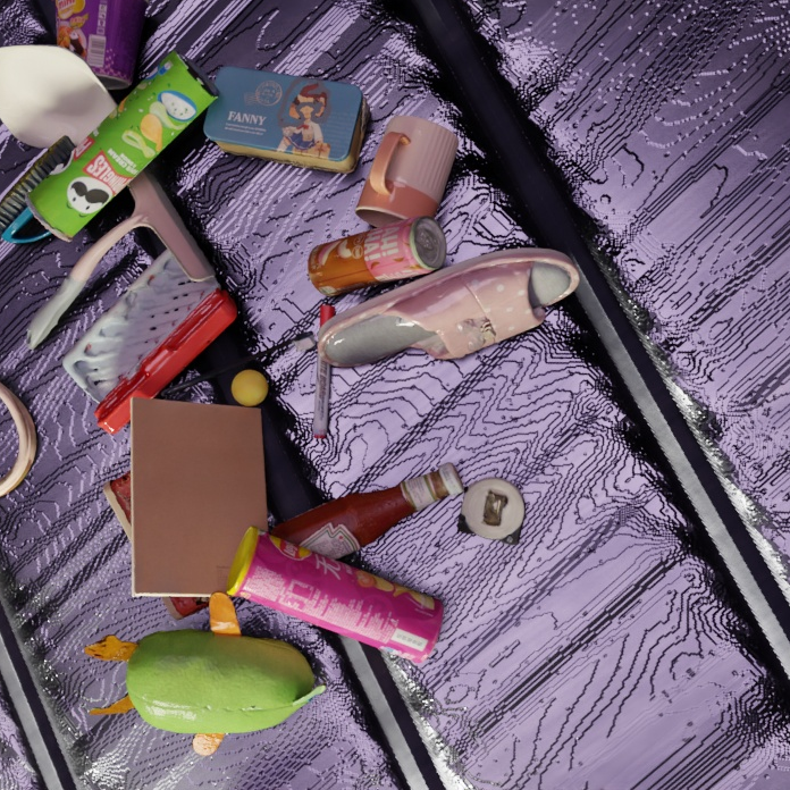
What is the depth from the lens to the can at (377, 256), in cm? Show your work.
Edges: (308, 273), (445, 240)
Real span parallel to the image plane: about 14.6 cm
Apparent span = sqrt((445 - 308)^2 + (273 - 240)^2) = 141 px
Focal length: about 1040 px
Distance = focal length * real span / apparent span = 1040 * 14.6 / 141 = 107.7 cm
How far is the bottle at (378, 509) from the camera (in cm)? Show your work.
Edges: (280, 538), (453, 464)
Real span parallel to the image plane: about 19.6 cm
Apparent span = sqrt((453 - 280)^2 + (538 - 464)^2) = 188 px
Distance = focal length * real span / apparent span = 1040 * 19.6 / 188 = 108.4 cm
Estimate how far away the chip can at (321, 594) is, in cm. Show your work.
Edges: (233, 558), (439, 633)
Real span parallel to the image plane: about 22.0 cm
Apparent span = sqrt((439 - 233)^2 + (633 - 558)^2) = 219 px
Distance = focal length * real span / apparent span = 1040 * 22.0 / 219 = 104.5 cm
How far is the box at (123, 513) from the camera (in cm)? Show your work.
Edges: (110, 480), (192, 613)
Real span parallel to the image plane: about 16.8 cm
Apparent span = sqrt((192 - 110)^2 + (613 - 480)^2) = 156 px
Distance = focal length * real span / apparent span = 1040 * 16.8 / 156 = 112.0 cm
